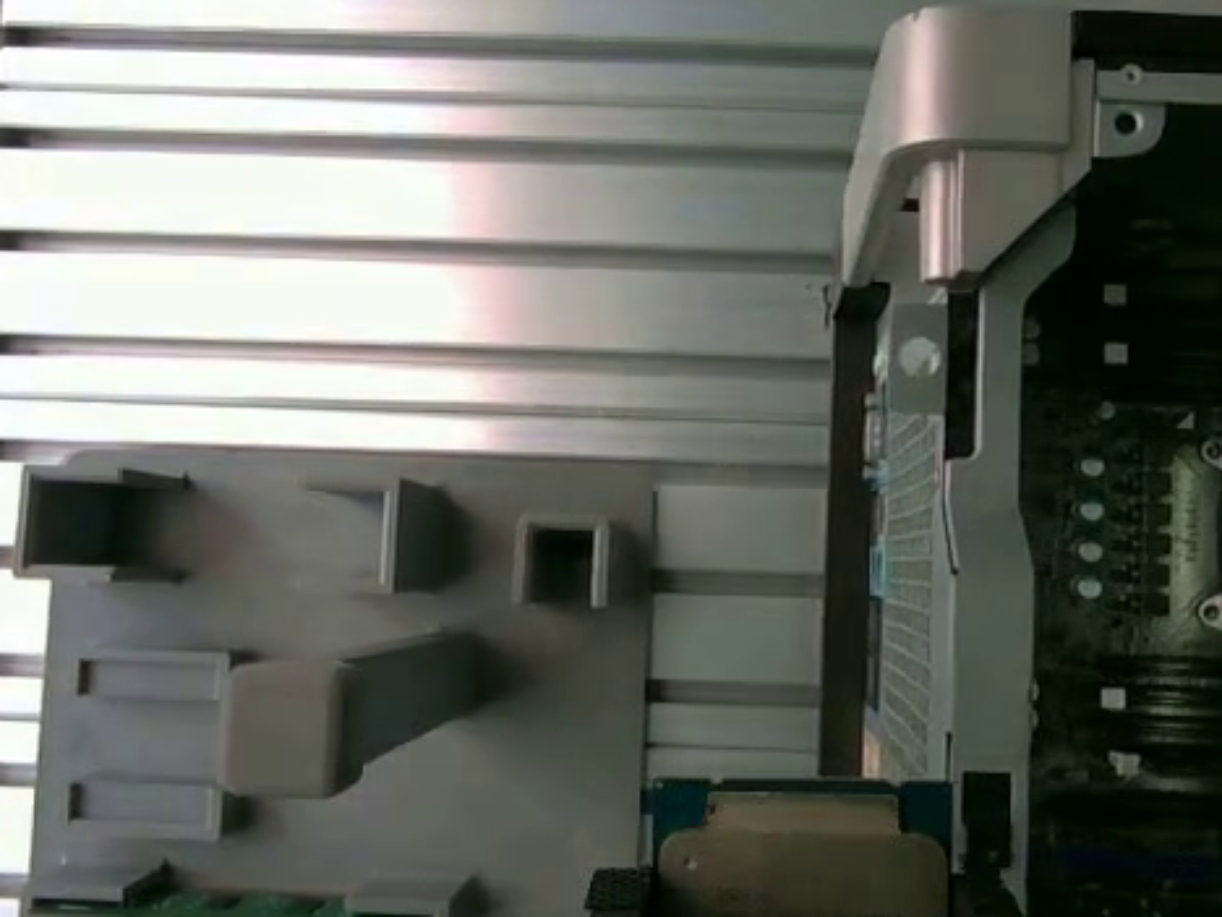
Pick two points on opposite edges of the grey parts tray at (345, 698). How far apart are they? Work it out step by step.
Real size ≈ 21.2 cm
Edges: (43, 743), (641, 743)
Size in pixels = 641 - 43 = 598 px
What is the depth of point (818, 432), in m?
0.374
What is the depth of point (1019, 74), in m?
0.208
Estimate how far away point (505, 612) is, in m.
0.364
